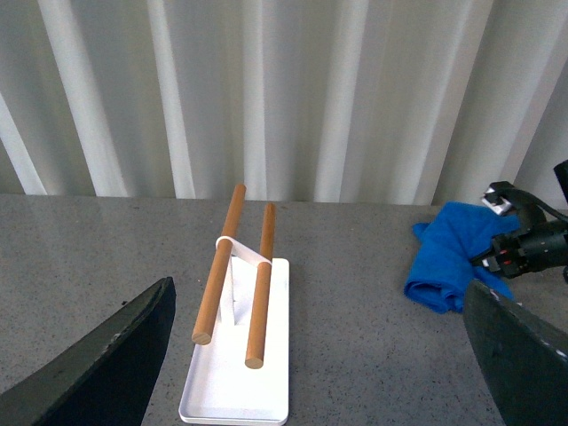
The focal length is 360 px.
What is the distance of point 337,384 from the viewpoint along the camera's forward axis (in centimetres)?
37.4

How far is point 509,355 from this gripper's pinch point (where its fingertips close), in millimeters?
49

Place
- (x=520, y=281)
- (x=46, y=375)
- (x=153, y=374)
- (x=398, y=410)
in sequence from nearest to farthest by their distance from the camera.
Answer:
(x=46, y=375), (x=153, y=374), (x=398, y=410), (x=520, y=281)

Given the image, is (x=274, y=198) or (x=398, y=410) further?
(x=274, y=198)

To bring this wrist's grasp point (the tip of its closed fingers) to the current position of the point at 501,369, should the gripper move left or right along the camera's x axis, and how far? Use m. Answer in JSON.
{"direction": "right", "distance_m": 0.043}

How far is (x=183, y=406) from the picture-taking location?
341 mm

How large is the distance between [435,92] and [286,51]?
25.7 cm

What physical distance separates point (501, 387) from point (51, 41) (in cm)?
69.0

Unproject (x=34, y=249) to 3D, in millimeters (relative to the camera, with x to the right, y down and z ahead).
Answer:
(-388, 49, 546)

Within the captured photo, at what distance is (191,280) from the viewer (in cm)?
50.5

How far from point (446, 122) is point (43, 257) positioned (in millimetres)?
690

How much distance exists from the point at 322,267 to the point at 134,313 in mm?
473

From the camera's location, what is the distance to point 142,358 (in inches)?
3.20

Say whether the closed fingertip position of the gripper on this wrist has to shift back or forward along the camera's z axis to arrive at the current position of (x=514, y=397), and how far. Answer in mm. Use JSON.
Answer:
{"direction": "back", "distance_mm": 21}

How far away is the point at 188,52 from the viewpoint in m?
0.55

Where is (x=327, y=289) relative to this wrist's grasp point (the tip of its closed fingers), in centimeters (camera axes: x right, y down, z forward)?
(5.2, 7.9, 39.7)

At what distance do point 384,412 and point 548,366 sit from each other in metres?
0.33

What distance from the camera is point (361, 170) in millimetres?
678

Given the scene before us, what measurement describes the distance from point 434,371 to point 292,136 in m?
0.43

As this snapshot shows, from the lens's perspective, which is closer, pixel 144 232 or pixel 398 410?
pixel 398 410

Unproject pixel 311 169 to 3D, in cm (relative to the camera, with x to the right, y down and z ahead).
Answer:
(5.5, -9.5, 68.6)

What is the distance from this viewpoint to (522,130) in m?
0.62

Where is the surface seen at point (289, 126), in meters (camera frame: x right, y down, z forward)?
(0.011, -0.162, 0.624)

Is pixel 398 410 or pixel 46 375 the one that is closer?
pixel 46 375

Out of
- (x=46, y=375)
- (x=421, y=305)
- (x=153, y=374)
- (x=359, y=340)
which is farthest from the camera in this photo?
(x=421, y=305)

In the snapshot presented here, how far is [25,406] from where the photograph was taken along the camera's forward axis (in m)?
0.06

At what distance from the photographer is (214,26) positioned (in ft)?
1.80
